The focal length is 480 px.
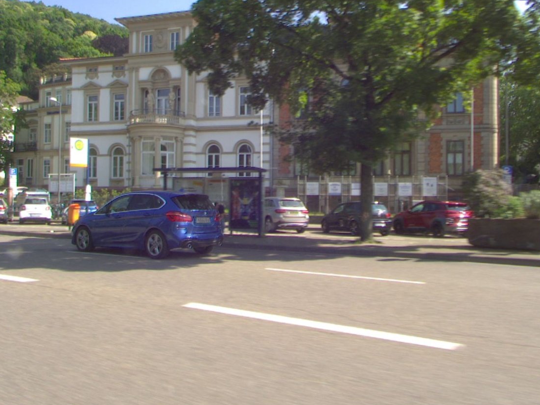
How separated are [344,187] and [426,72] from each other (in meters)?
18.7

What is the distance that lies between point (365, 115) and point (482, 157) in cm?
1981

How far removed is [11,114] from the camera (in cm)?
5648

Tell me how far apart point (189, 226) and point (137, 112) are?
93.7 ft

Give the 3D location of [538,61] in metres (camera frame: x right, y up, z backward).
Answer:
(6.84, 3.46, -12.32)

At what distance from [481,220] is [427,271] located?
3899mm

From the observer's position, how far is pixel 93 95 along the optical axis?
39037 millimetres

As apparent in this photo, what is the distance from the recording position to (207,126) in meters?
36.2

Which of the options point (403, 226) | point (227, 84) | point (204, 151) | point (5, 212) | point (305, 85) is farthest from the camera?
point (204, 151)

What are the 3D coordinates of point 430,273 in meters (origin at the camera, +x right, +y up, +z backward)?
(3.03, -1.29, -9.26)

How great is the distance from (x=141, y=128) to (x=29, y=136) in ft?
118

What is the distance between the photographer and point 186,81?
35.9 metres

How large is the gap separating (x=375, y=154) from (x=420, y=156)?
15.8 m

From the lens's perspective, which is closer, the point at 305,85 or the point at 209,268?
the point at 209,268

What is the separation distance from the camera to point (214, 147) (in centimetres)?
4040

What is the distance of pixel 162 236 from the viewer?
10.8 meters

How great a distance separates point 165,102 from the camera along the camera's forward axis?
122 ft

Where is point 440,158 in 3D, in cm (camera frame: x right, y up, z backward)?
(1129, 280, -3208)

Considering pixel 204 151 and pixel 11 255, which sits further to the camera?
pixel 204 151

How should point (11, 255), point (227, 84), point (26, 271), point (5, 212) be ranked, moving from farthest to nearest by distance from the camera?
point (5, 212) > point (227, 84) > point (11, 255) > point (26, 271)

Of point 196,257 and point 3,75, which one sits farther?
point 3,75

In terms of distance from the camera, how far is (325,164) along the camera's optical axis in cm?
1384

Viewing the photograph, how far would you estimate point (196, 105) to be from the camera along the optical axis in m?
36.4
